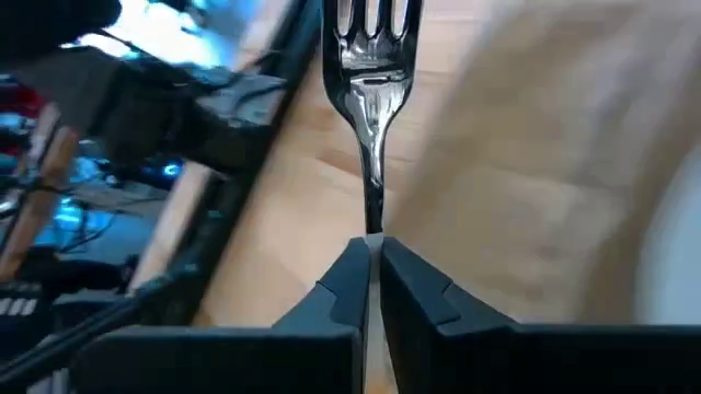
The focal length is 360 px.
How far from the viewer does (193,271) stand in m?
0.38

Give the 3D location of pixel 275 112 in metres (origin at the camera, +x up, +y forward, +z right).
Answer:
(0.092, 0.384, -0.080)

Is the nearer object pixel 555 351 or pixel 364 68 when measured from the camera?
pixel 555 351

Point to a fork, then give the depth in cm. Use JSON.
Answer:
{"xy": [370, 99], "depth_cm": 9.1}

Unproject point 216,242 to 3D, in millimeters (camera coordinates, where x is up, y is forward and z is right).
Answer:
(-48, 387, -145)

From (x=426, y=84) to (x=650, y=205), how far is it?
0.16 meters

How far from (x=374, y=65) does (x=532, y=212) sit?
5.04 inches

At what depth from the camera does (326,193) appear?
1.017 ft

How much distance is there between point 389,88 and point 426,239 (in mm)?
137

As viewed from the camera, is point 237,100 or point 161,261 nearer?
point 237,100

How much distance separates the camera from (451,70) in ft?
0.83

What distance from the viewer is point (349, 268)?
0.269ft

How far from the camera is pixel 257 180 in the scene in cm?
39.1

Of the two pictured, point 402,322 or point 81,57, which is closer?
point 402,322

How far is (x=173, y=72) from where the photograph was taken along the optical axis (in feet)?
0.98

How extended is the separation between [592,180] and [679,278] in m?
0.05

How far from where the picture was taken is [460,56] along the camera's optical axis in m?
0.25

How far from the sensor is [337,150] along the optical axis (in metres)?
0.32
